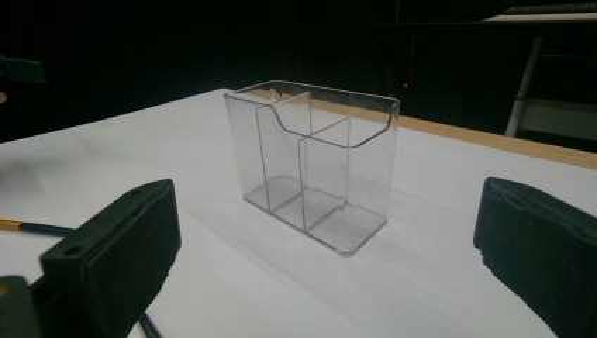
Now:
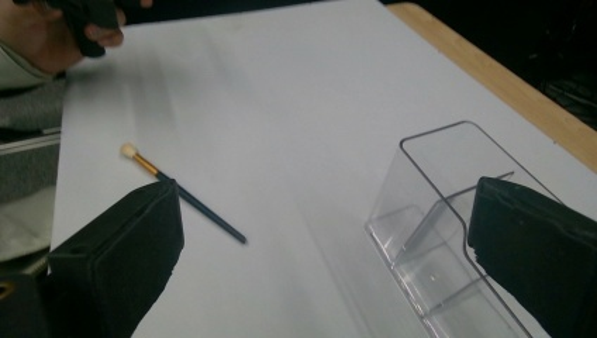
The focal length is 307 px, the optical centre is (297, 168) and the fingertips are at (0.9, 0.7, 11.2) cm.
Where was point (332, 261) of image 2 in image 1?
[219, 228]
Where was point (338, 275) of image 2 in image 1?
[226, 235]
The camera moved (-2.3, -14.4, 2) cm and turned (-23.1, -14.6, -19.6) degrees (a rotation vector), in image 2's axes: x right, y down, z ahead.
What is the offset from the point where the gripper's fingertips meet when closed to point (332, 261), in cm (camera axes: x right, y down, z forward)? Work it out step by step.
Same point in image 1: (219, 228)
Lens distortion: small
With the camera's turn undone = (219, 228) rotated by (23.1, 14.6, 19.6) degrees = (304, 88)
Parallax in y = 88 − 261 = -173 px
Pixels from centre = 88 − 168 = -80 px
Depth = (focal length × move down − pixels from centre × move ahead) ÷ parallax = (307 × (-14.4) − (-80) × 2) ÷ (-173) = (-4420.8 − (-160)) ÷ (-173) = -4260.8 ÷ (-173) = 24.6 cm
Right of the camera = (x − centre x) × depth ÷ focal length = (332 − 297) × 24.6 ÷ 307 = 2.8 cm
Down from the camera = (y − centre y) × depth ÷ focal length = (261 − 168) × 24.6 ÷ 307 = 7.5 cm
Offset = (right, down, depth) − fingertips = (2.8, 7.5, 24.6) − (0.9, 0.7, 11.2) = (1.9, 6.8, 13.4) cm
Between the fingers? no
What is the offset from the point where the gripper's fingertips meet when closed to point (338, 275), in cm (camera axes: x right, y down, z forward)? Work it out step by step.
Same point in image 1: (226, 235)
Lens distortion: small
With the camera's turn undone = (226, 235) rotated by (23.1, 14.6, 19.6) degrees = (308, 97)
Parallax in y = 97 − 275 = -178 px
Pixels from centre = 97 − 168 = -71 px
Depth = (focal length × move down − pixels from centre × move ahead) ÷ parallax = (307 × (-14.4) − (-71) × 2) ÷ (-178) = (-4420.8 − (-142)) ÷ (-178) = -4278.8 ÷ (-178) = 24.0 cm
Right of the camera = (x − centre x) × depth ÷ focal length = (338 − 297) × 24.0 ÷ 307 = 3.2 cm
Down from the camera = (y − centre y) × depth ÷ focal length = (275 − 168) × 24.0 ÷ 307 = 8.4 cm
Offset = (right, down, depth) − fingertips = (3.2, 8.4, 24.0) − (0.9, 0.7, 11.2) = (2.3, 7.7, 12.8) cm
Between the fingers? no
